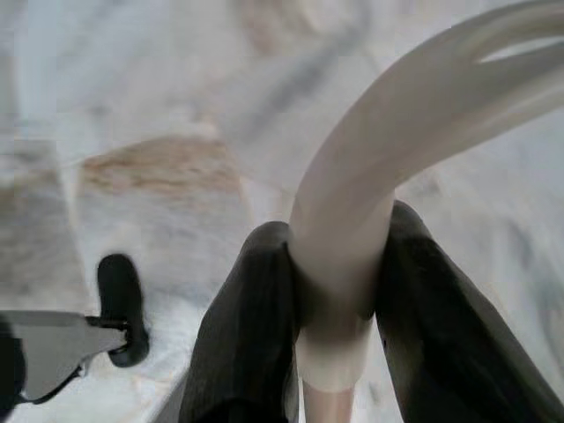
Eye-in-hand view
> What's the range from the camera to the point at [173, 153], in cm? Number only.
64.5
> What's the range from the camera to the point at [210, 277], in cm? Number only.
63.1
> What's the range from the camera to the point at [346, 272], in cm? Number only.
7.0
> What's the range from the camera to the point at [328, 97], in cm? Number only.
65.1
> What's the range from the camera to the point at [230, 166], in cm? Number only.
64.3
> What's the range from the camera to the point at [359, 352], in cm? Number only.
9.5
